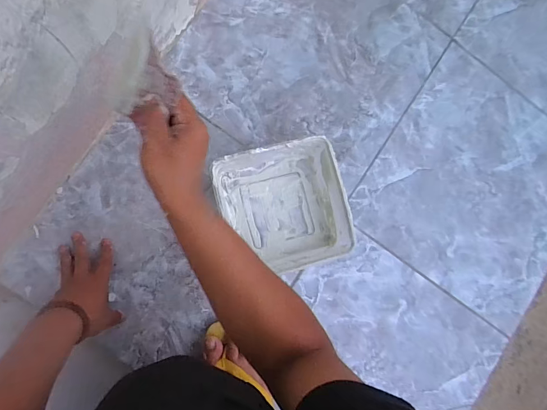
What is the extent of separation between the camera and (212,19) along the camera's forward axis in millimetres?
602

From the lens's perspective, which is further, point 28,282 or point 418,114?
point 418,114

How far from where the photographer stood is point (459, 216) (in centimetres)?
67.4

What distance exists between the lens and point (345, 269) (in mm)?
620

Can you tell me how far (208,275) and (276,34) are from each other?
0.45 metres

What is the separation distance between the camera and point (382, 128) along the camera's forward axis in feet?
2.11

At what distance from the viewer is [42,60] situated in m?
0.35

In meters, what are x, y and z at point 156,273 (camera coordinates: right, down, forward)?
(-0.192, 0.113, 0.567)

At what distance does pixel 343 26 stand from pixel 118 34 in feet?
1.30

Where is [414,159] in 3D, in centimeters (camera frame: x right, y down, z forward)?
(25.5, -8.2, 65.3)

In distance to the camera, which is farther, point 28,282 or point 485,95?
point 485,95

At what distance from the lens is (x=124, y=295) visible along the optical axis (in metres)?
0.55

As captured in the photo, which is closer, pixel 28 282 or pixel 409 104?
pixel 28 282

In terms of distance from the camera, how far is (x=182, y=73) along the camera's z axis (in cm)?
59.2

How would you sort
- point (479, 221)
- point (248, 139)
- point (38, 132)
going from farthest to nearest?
point (479, 221) → point (248, 139) → point (38, 132)

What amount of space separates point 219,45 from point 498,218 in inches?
23.51

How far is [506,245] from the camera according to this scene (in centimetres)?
68.2

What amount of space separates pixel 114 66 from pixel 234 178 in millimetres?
241

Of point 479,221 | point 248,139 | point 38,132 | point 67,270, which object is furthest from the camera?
point 479,221

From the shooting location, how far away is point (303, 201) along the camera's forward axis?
0.61m

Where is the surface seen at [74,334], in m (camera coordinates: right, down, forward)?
(-0.229, 0.149, 0.394)

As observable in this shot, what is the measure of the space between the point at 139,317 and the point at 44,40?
1.344ft

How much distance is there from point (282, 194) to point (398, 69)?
31.6 centimetres
